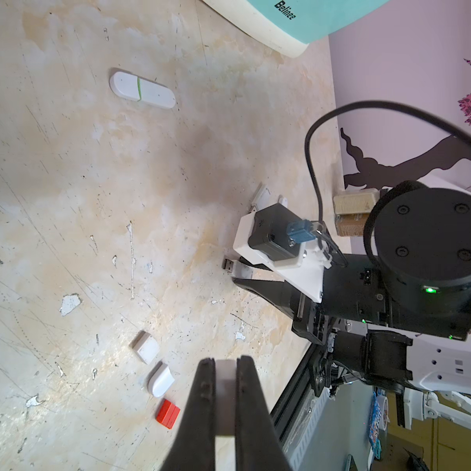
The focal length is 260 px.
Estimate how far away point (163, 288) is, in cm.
23.6
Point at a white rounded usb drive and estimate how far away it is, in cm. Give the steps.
Position in the image: (130, 87)
Endpoints: (110, 80), (175, 102)
Apparent span = sqrt((175 - 110)**2 + (102 - 80)**2) = 69 px
Physical span ~ 6.0 cm
Depth = focal length * physical span / apparent span = 260 * 6.0 / 69 = 22.6 cm
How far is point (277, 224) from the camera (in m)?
0.20
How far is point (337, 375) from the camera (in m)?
0.50
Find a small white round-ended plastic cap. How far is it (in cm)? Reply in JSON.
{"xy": [161, 380], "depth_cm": 22.4}
